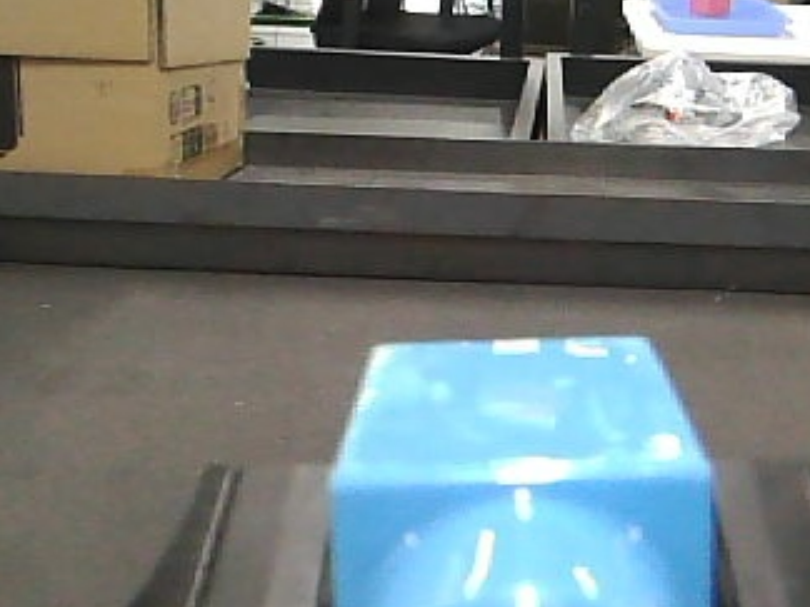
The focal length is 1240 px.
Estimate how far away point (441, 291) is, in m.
0.945
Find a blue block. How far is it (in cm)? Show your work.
Location: (523, 485)
Opposite edges: (333, 598), (713, 593)
Size in the image = √((713 - 333)² + (598 - 593)²) = 380 px
Real size ≈ 2.8 cm
Distance from the camera = focal length · real size / size in the image = 1240 · 2.8 / 380 = 9.1 cm
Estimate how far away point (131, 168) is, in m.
0.971
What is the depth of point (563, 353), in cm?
11.6
